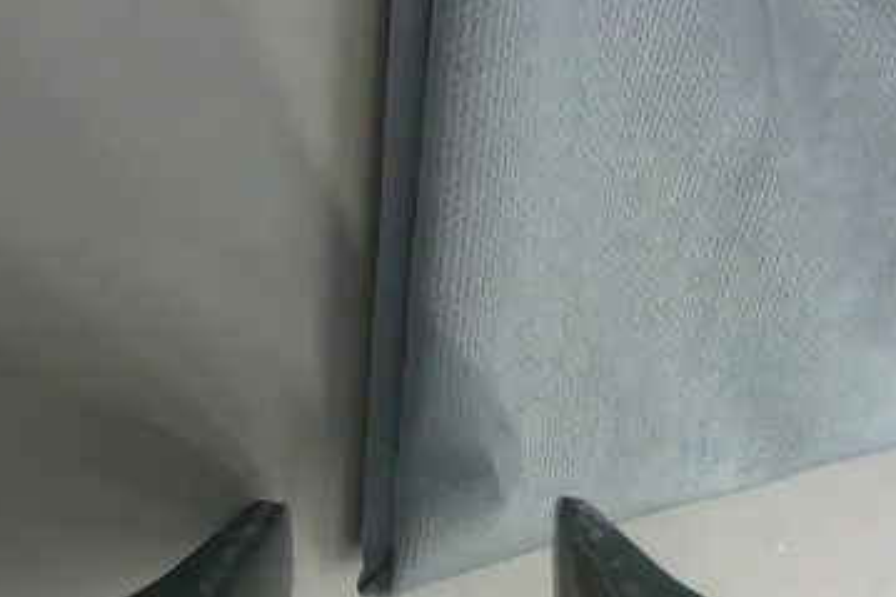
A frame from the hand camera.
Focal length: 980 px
Tell me whether the grey cloth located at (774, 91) is left or right of the end effector.
right
How far away from the viewer does the grey cloth sit (centimetres)? No need to be exact.
17
